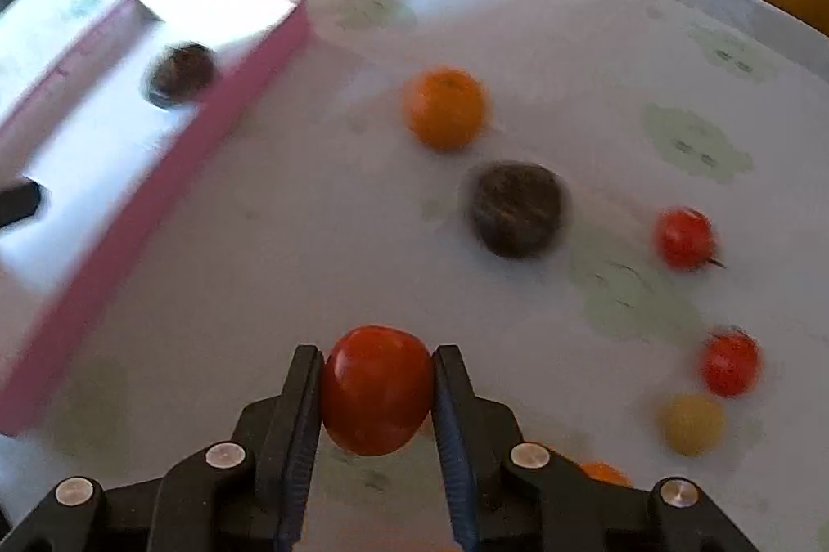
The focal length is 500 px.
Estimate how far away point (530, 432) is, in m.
0.17
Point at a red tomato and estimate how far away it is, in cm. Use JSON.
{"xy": [379, 369], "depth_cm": 10.4}
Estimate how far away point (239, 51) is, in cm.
31.0
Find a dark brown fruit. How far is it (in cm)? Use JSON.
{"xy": [515, 206], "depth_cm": 19.2}
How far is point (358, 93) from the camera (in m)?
0.27
